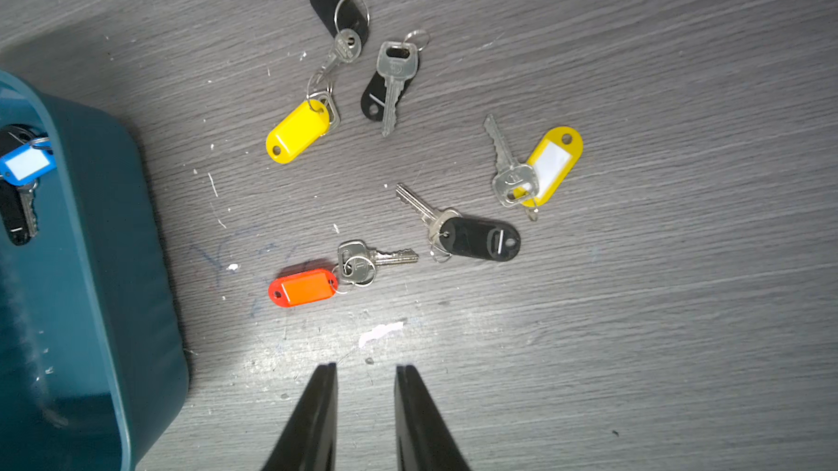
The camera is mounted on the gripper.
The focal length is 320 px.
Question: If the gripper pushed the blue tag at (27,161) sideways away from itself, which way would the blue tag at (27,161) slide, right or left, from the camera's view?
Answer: Left

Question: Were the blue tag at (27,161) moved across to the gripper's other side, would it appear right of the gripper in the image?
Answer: Yes

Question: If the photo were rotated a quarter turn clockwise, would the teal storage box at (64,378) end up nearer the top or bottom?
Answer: Top

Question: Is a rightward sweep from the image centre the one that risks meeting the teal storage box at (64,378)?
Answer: No

